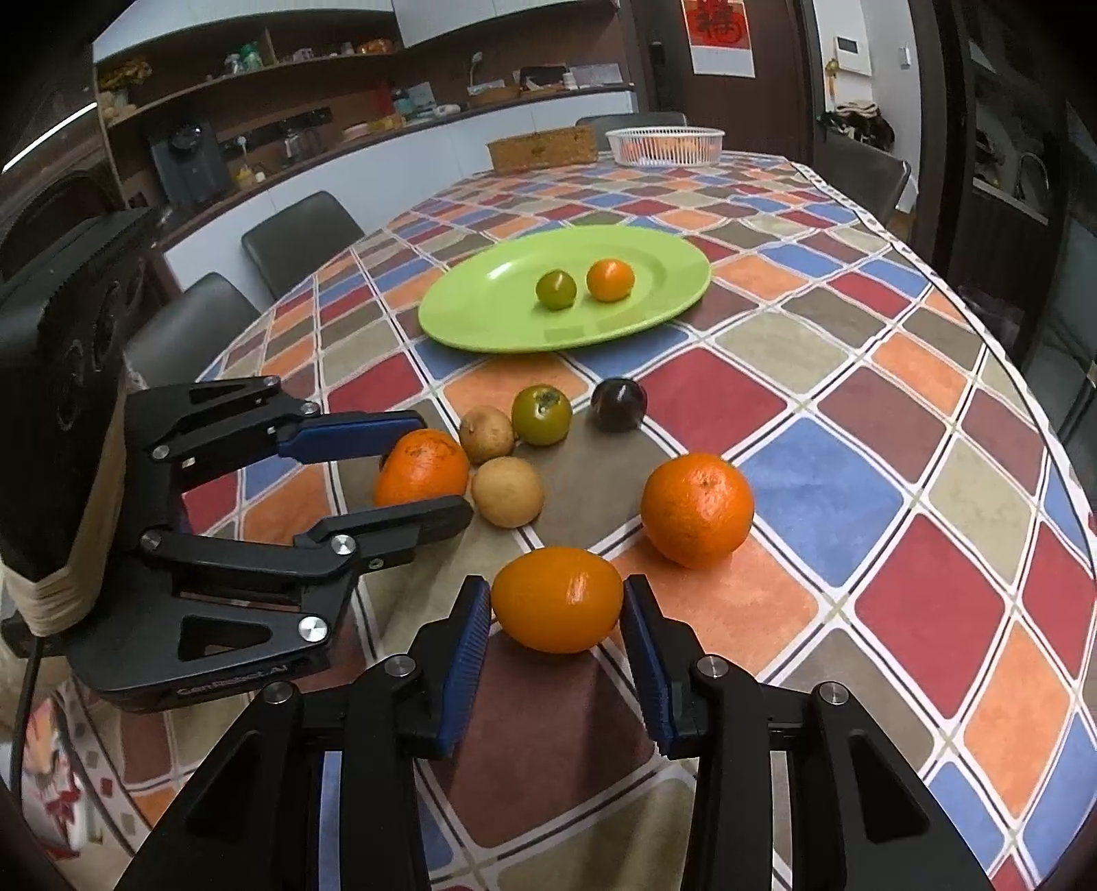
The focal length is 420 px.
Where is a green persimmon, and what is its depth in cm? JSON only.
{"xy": [542, 413], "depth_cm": 18.4}
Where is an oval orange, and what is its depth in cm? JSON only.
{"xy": [557, 600], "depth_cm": 10.4}
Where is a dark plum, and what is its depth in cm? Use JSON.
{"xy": [619, 404], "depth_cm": 18.1}
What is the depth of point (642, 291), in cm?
27.5
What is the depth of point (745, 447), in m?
0.177
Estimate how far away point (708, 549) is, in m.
0.127
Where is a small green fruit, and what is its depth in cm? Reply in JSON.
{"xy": [556, 290], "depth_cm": 26.4}
